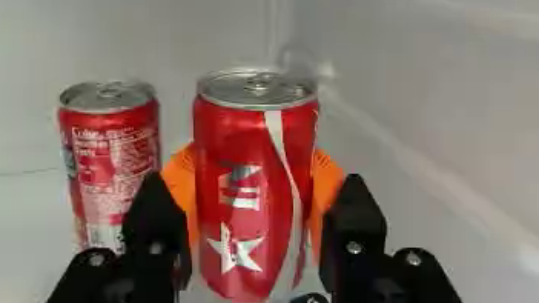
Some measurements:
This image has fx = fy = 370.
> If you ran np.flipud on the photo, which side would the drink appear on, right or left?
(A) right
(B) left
B
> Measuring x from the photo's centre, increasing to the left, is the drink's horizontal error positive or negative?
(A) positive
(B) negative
A
